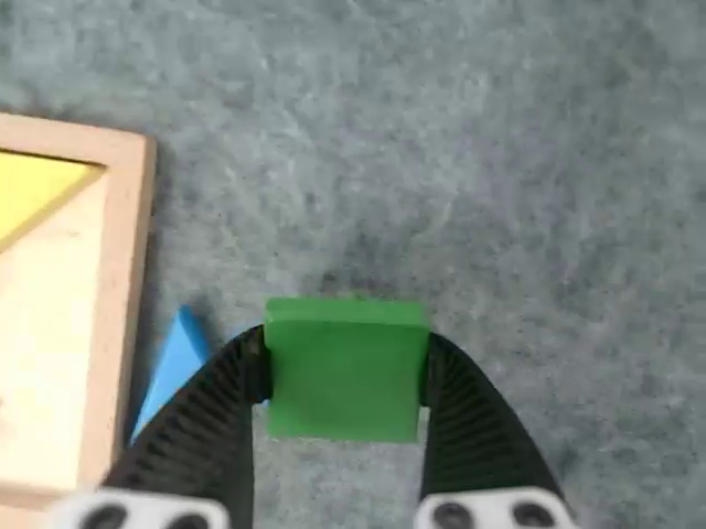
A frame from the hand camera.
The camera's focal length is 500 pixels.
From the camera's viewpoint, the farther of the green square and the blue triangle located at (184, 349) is the blue triangle.
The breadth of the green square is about 34mm.
